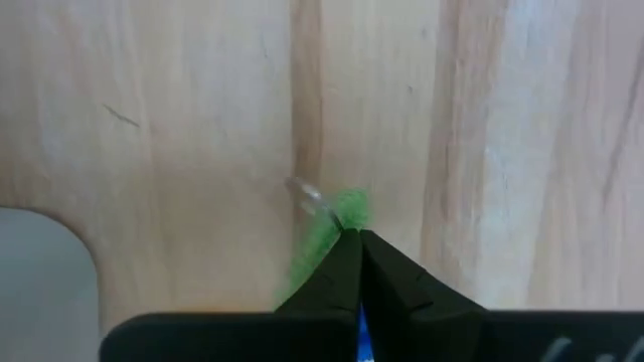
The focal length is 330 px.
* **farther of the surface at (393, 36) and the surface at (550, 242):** the surface at (550, 242)
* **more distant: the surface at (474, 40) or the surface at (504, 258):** the surface at (504, 258)
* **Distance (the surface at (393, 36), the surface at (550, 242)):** 9.7 centimeters
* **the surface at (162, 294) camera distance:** 11.7 centimeters
